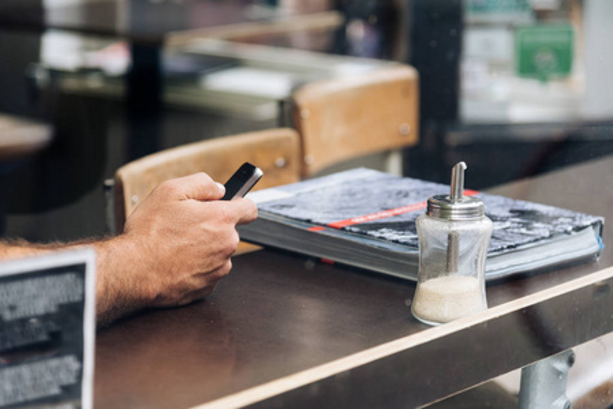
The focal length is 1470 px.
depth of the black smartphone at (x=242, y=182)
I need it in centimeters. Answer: 143 cm
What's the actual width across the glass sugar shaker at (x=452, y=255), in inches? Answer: 2 in
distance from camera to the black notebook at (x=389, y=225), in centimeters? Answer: 147 cm
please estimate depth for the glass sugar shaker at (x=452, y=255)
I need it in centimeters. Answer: 133 cm
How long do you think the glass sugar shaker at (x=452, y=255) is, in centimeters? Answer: 14 cm
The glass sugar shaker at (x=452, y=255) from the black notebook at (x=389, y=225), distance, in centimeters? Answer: 15 cm
